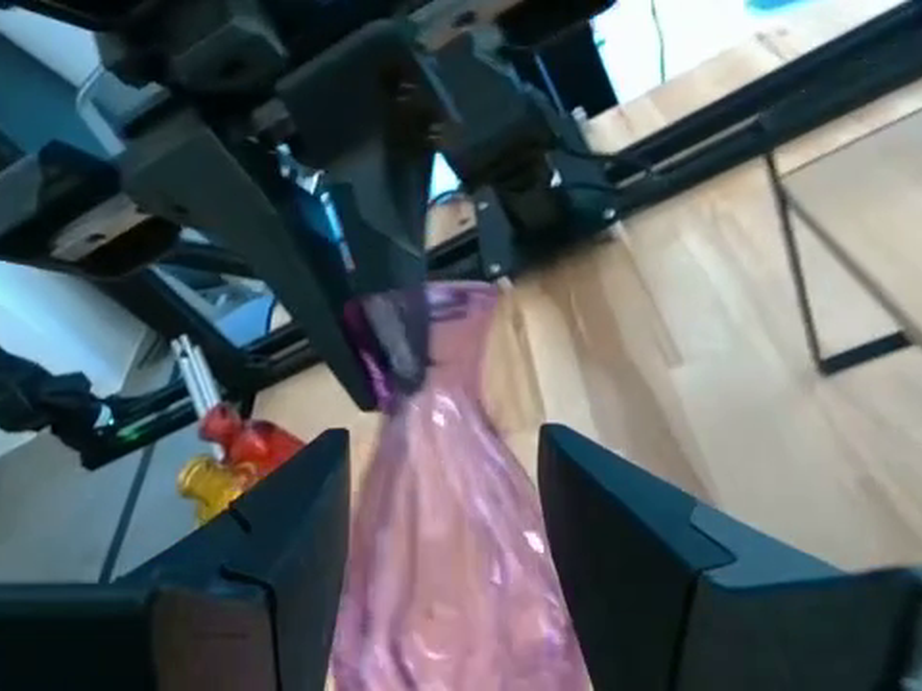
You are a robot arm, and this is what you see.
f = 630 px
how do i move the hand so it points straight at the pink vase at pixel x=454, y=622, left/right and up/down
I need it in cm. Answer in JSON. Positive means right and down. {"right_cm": 0.3, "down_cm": 4.6}
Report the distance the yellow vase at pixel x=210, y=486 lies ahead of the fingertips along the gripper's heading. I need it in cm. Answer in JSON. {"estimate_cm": 27.6}
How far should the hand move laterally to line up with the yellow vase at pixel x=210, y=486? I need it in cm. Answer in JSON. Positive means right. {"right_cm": -13.6}
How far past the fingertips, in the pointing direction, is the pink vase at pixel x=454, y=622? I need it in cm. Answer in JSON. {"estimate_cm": 0.8}
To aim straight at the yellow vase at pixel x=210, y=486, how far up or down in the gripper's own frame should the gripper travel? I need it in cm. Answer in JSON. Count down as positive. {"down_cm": 18.8}
